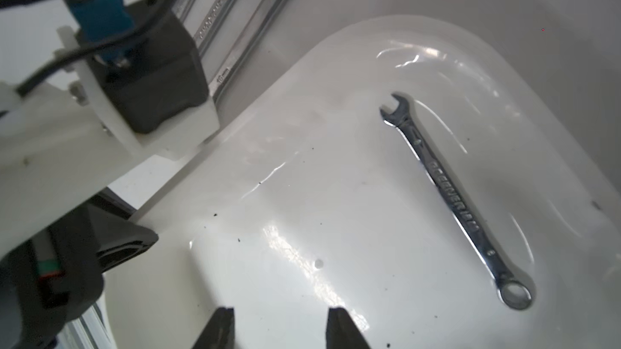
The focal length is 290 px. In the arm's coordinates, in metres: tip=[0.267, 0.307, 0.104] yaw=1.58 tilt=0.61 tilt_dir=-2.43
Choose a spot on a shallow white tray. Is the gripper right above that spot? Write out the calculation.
Shallow white tray: at (306, 216)
Going straight down, the gripper lands at: (334, 244)
Offset right in the picture ≈ -0.018 m
Offset up in the picture ≈ 0.016 m
Picture right, in the arm's axes = (cos(yaw), sin(yaw)) = (cos(1.58), sin(1.58)) = (-0.009, 1.000)
Picture up, in the arm's axes = (-sin(yaw), cos(yaw)) = (-1.000, -0.009)
Move = offset right × picture right + offset up × picture up = -0.018 × (-0.009, 1.000) + 0.016 × (-1.000, -0.009) = (-0.016, -0.018) m
New position = tip + move = (0.267, 0.307) + (-0.016, -0.018) = (0.251, 0.289) m
Distance to move = √((-0.016)² + (-0.018)²) = 0.024 m
Lined up (within 0.02 m)? 0.024 ≥ 0.02, so no
